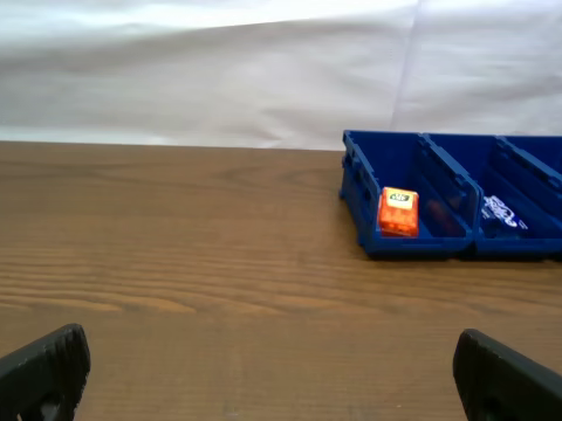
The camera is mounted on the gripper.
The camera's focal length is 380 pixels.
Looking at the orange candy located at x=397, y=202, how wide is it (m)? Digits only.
0.040
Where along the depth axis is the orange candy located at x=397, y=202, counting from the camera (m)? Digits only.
0.394
